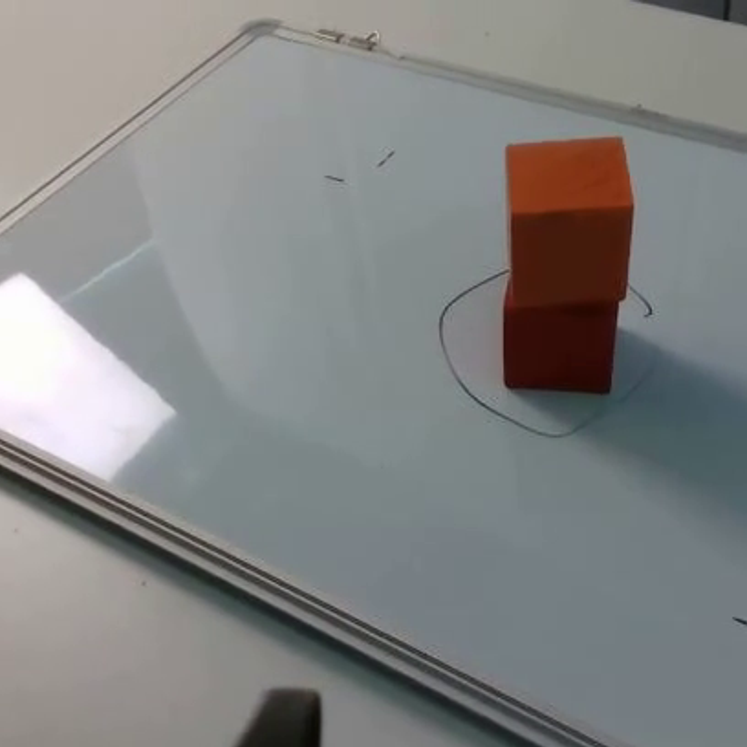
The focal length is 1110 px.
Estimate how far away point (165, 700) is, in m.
0.442
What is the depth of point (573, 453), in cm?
49.9
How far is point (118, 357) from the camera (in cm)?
57.3
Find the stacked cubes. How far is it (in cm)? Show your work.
Position in the image: (570, 268)
Edges: (565, 390), (570, 139)
Span in pixels = √((570 - 565)² + (390 - 139)²) = 251 px
True span ≈ 11.2 cm
Distance from the camera = focal length · true span / span in pixels = 1110 · 11.2 / 251 = 49.5 cm
